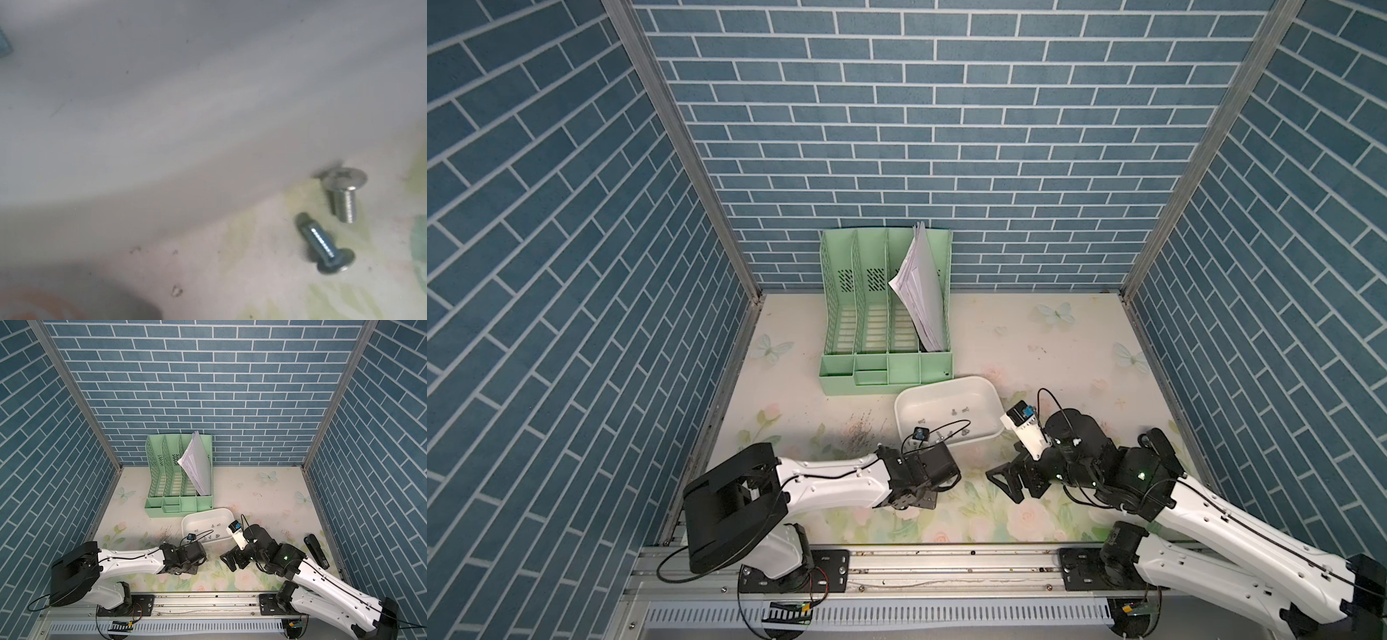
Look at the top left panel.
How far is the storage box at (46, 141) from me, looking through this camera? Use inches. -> 3.0
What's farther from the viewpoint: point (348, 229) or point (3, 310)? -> point (348, 229)
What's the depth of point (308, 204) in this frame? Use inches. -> 4.2
